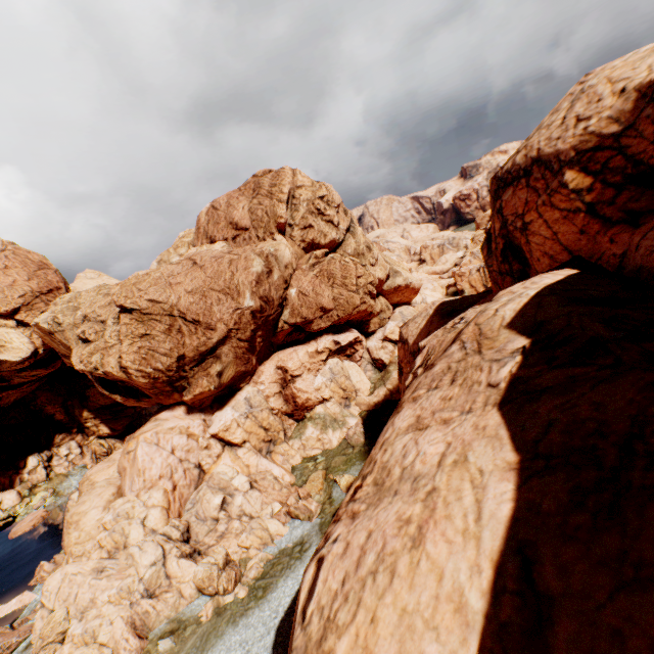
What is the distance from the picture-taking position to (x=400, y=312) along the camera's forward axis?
49.7 metres

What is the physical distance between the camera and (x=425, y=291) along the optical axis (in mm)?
57062

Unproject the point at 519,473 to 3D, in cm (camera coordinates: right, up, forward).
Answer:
(336, -256, 571)

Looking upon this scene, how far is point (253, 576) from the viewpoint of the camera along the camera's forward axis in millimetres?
23344

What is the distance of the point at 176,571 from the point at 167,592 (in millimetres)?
1205

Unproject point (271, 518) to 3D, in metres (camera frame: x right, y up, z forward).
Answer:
(-4.89, -16.84, 28.73)

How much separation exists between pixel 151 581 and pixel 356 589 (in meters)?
24.4

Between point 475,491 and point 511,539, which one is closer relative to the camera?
point 511,539

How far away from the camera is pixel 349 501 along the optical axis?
27.3ft

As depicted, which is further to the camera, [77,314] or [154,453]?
[77,314]

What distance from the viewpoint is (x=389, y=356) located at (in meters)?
46.7

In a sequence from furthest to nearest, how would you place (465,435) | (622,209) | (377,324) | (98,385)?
(377,324), (98,385), (622,209), (465,435)

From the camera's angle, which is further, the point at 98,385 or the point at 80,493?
the point at 98,385

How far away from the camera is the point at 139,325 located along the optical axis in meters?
32.2

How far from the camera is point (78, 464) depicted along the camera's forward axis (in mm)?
55688

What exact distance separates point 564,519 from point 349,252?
44.4 meters

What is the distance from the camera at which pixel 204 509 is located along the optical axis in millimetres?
29078

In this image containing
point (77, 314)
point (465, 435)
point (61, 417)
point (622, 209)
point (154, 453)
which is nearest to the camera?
point (465, 435)

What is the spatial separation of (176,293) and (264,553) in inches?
974

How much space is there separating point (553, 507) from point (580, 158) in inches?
446

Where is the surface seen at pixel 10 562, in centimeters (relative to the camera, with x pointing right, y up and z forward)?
(-3464, -2580, 3581)

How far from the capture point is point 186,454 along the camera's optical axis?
33.0m

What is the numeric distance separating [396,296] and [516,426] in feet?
149
